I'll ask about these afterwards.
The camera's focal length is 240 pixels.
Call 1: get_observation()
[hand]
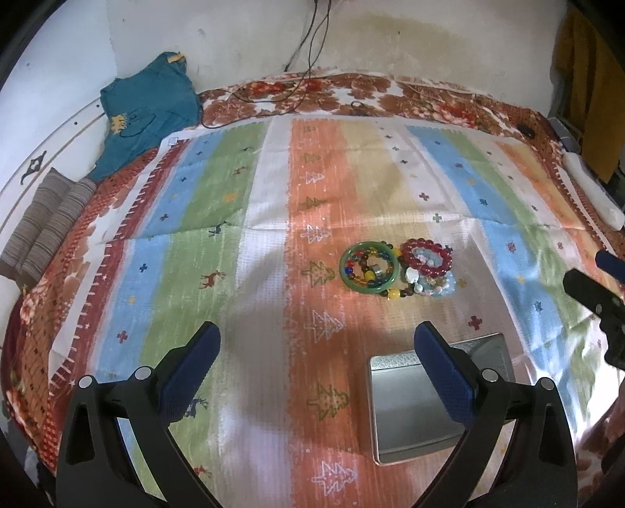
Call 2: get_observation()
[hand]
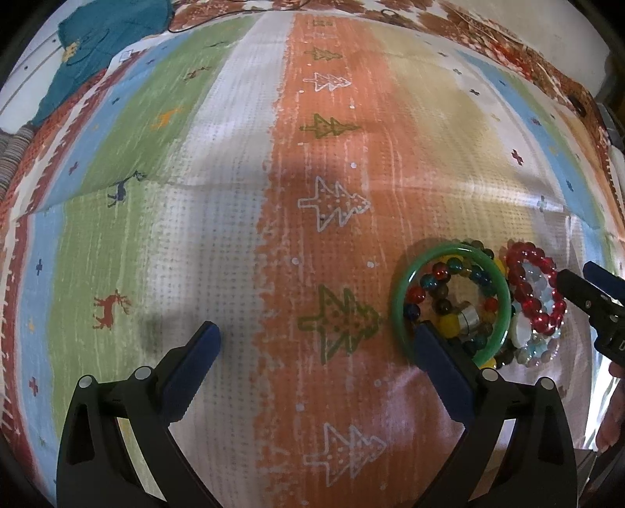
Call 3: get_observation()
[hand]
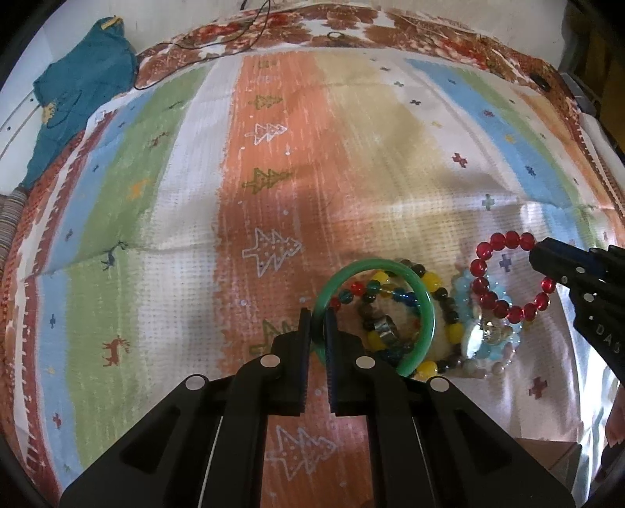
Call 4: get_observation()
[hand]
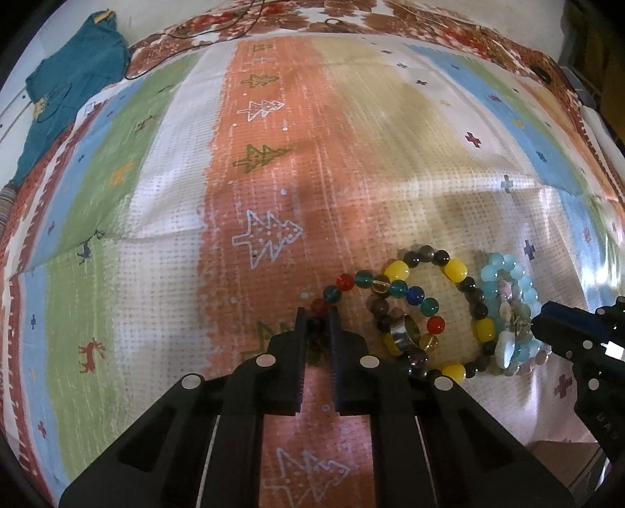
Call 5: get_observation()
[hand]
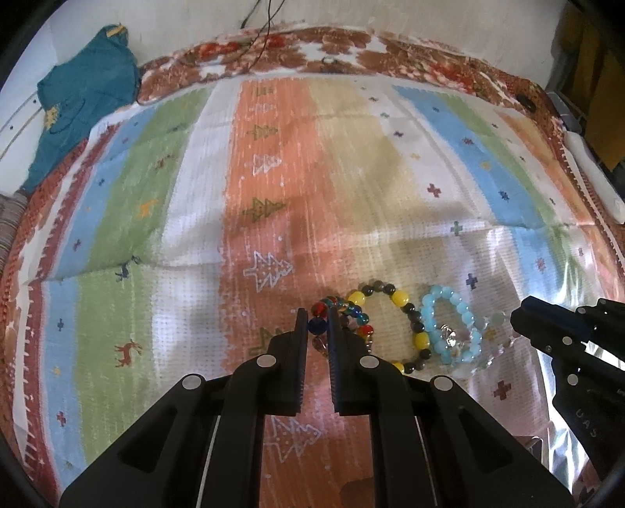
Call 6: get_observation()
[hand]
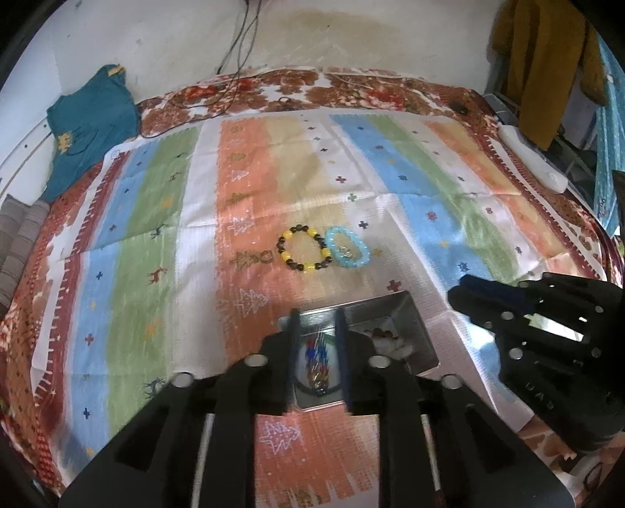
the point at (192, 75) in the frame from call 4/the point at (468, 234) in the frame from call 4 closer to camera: the point at (468, 234) in the frame from call 4
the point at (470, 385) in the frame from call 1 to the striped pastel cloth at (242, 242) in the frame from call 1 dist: 12.1 in
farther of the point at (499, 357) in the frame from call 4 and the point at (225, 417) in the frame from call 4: the point at (499, 357) in the frame from call 4
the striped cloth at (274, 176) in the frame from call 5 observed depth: 9.7 in
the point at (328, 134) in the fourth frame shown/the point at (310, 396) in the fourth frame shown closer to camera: the point at (310, 396) in the fourth frame shown
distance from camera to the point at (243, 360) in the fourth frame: 4.2 in
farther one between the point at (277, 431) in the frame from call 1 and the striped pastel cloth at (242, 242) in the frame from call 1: the striped pastel cloth at (242, 242) in the frame from call 1
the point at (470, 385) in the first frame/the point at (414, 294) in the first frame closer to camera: the point at (470, 385) in the first frame
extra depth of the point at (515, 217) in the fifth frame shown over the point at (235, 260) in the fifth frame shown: 1.7 in
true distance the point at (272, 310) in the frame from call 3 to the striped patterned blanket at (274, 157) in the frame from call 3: 5.3 in
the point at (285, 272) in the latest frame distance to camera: 12.6 in
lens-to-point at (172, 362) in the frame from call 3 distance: 5.0 in
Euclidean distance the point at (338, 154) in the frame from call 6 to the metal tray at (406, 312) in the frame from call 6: 14.7 in
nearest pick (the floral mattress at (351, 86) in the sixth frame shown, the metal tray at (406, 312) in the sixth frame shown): the metal tray
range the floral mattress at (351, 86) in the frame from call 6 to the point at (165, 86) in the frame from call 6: 29.5 in
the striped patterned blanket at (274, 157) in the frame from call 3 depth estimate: 7.9 in
